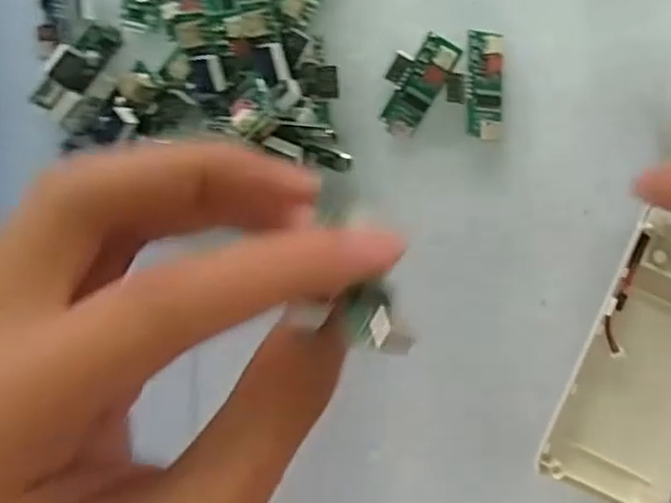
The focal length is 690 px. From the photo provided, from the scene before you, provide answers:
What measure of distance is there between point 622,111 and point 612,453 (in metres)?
0.12

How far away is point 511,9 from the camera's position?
9.49 inches

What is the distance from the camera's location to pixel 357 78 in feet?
0.83

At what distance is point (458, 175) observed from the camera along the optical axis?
0.815 feet

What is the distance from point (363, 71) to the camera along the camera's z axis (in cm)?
25.3

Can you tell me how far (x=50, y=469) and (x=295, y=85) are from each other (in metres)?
0.14

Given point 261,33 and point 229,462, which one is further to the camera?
point 261,33

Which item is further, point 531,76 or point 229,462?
point 531,76

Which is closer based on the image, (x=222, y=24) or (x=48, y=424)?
(x=48, y=424)

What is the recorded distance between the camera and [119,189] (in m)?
0.15

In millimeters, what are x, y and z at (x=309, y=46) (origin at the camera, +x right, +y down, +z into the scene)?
(-8, -75, 253)

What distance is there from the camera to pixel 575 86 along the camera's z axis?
0.23 metres

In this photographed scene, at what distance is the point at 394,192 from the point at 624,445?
0.12m

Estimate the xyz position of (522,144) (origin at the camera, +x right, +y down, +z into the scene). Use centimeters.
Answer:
(6.9, -3.9, 24.1)

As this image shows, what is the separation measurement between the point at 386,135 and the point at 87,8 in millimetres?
123

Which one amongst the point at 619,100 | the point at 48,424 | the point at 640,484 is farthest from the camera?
the point at 619,100

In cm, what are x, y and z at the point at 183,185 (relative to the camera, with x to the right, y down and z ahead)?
(-3.1, -1.5, 15.5)

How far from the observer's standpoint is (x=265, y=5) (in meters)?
0.24

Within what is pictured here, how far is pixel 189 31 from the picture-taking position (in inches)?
9.80

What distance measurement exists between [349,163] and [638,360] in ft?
0.40

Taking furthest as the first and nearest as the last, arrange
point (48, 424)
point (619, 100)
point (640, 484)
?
point (619, 100) → point (640, 484) → point (48, 424)

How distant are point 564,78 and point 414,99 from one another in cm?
5.6

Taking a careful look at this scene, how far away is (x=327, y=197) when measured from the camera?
25.4 centimetres
